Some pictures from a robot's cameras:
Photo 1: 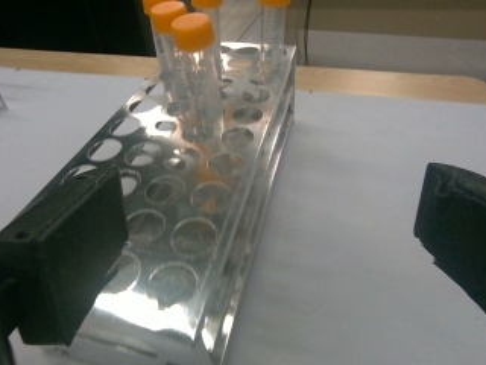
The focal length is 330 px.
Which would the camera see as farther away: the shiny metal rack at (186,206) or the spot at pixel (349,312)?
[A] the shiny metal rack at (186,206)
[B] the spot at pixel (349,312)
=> [B]
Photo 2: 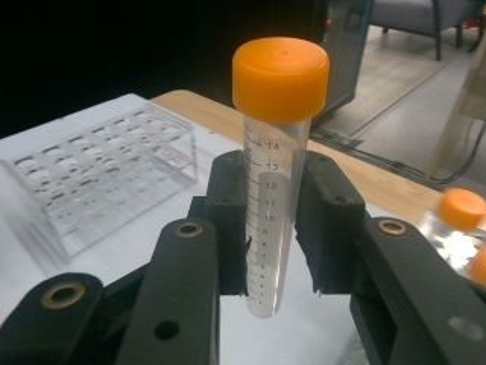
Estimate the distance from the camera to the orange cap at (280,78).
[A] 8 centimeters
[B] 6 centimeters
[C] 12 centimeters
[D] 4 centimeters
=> [B]
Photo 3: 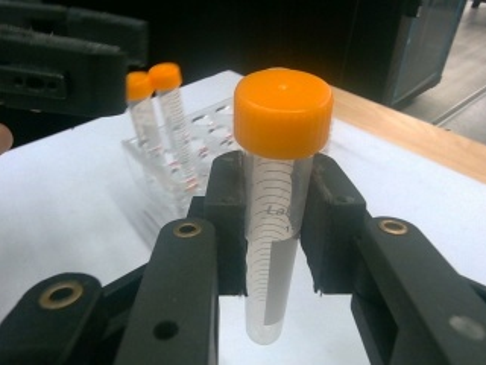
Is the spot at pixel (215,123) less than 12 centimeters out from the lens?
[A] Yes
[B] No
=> [B]
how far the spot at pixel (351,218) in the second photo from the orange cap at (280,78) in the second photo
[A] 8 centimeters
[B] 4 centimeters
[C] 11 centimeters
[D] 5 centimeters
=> [B]
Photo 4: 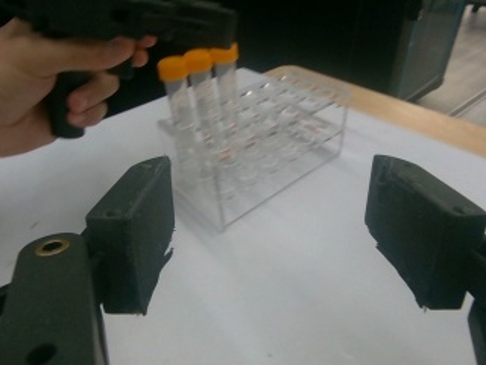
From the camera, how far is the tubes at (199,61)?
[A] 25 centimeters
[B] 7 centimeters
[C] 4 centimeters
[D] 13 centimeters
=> [A]
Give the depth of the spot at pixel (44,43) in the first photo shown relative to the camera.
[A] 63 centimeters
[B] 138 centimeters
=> [B]
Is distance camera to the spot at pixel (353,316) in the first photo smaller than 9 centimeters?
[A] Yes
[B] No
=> [B]
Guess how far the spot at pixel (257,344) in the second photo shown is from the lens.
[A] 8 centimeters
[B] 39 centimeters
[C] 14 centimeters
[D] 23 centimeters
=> [D]
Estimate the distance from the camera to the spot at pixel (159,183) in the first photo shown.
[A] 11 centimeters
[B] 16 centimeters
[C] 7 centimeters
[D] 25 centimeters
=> [B]
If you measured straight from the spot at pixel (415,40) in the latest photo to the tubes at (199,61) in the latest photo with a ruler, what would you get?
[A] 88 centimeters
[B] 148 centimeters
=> [B]
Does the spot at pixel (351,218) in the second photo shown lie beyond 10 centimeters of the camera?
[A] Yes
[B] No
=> [B]
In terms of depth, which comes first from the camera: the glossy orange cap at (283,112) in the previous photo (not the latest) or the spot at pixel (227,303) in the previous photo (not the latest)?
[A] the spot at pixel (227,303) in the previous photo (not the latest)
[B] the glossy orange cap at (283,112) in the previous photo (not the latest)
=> [B]
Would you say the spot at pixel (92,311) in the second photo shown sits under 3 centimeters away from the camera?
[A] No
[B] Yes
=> [A]
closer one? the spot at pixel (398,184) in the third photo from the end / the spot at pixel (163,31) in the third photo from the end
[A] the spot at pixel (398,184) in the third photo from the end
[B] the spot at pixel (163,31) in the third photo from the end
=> [A]
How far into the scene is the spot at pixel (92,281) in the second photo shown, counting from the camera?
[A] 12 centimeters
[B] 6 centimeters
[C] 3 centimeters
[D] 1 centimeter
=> [B]
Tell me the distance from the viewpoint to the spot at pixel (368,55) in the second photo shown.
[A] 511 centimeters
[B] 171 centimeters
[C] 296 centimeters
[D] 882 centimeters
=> [C]
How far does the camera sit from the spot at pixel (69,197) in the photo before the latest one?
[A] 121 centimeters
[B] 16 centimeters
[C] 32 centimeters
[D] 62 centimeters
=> [C]
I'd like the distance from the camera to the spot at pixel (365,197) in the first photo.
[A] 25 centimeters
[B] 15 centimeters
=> [A]
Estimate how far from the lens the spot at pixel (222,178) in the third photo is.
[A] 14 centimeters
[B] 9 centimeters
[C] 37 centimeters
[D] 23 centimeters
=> [B]
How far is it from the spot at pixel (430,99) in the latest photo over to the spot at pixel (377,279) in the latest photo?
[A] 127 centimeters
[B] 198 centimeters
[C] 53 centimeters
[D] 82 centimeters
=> [B]
